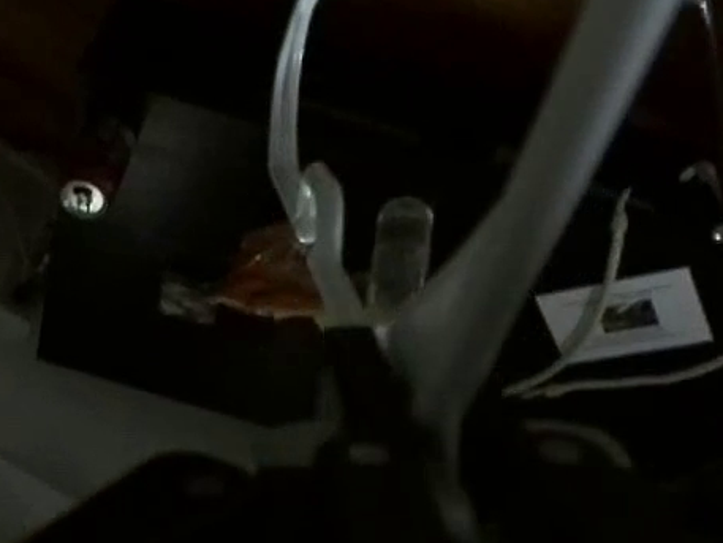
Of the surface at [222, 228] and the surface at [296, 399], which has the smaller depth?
That's the surface at [222, 228].
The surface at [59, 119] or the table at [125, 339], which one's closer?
The closer one is the table at [125, 339].
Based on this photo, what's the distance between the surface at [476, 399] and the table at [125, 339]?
Roughly 1.49 m.
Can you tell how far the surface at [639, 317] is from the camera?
Maybe 1.48 m.
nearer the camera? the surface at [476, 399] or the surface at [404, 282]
The surface at [476, 399] is closer to the camera.
